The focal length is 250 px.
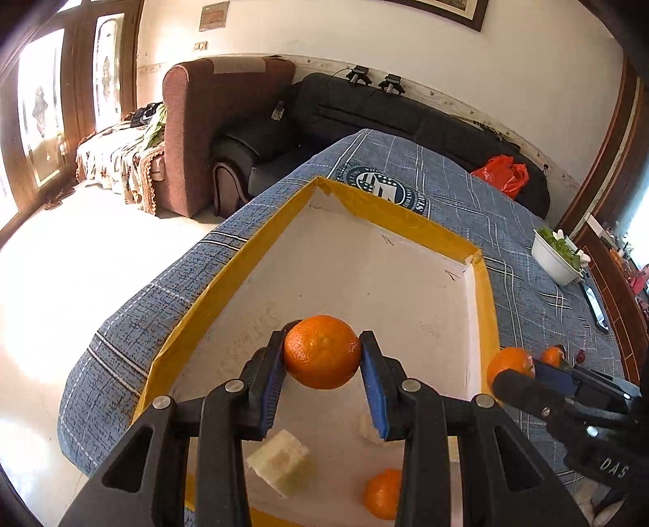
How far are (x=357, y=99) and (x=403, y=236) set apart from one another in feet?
4.408

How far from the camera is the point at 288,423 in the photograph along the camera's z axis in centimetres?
14.0

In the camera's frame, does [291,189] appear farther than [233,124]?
No

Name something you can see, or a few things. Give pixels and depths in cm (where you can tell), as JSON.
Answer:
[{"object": "black sofa", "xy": [406, 113], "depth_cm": 118.8}, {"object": "yellow-rimmed tray", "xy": [390, 210], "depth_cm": 28.5}, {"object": "phone", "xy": [595, 304]}, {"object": "red bag", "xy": [503, 175], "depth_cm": 86.6}, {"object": "brown armchair", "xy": [211, 121], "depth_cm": 98.2}]

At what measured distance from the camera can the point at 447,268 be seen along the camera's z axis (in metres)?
0.287

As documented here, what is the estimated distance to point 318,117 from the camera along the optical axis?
129.5 cm

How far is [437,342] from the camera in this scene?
0.690 ft

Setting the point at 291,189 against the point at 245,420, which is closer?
the point at 245,420

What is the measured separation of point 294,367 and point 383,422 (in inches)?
1.81

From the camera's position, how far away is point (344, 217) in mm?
300

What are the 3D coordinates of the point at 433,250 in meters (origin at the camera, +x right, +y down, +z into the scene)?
(0.139, -0.028, 0.294)

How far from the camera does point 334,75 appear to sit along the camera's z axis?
1.271 metres

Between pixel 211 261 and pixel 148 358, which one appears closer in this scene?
pixel 148 358

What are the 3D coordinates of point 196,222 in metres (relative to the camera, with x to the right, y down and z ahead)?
(-0.748, -0.299, 1.315)

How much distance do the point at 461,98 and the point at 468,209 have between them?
1.393 meters

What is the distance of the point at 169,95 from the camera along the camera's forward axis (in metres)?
0.761

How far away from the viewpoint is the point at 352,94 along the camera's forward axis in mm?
1205

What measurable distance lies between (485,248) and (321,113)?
135.1 centimetres
